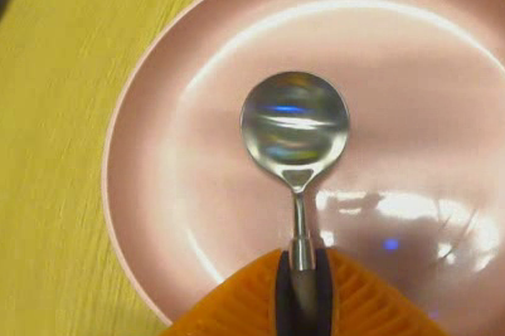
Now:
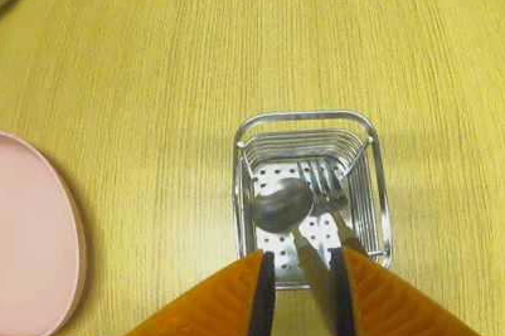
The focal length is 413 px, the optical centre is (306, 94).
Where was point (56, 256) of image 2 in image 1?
[495, 171]
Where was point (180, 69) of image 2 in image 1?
out of view
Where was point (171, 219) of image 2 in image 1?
out of view
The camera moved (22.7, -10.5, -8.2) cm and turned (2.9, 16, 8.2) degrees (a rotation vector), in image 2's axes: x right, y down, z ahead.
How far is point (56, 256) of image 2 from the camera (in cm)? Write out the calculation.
Match in image 1: (495, 171)
Lens distortion: too large to triangulate
Depth by eye ≈ 24.9 cm
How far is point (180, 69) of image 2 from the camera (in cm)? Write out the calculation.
Match in image 1: out of view, so can't triangulate
Depth by eye ≈ 34.2 cm
